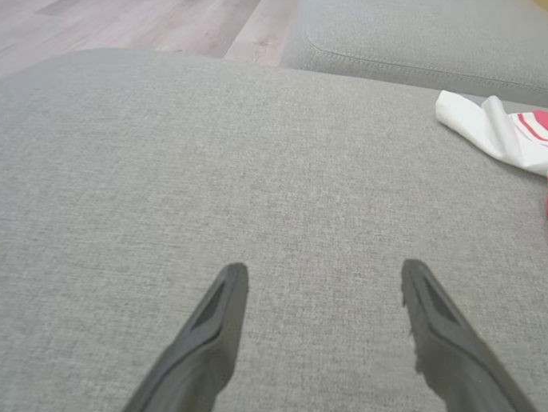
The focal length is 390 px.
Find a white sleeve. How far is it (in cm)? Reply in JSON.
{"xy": [484, 125], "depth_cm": 27.4}
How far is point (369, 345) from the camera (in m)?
0.160
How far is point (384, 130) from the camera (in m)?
0.284
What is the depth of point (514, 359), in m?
0.162
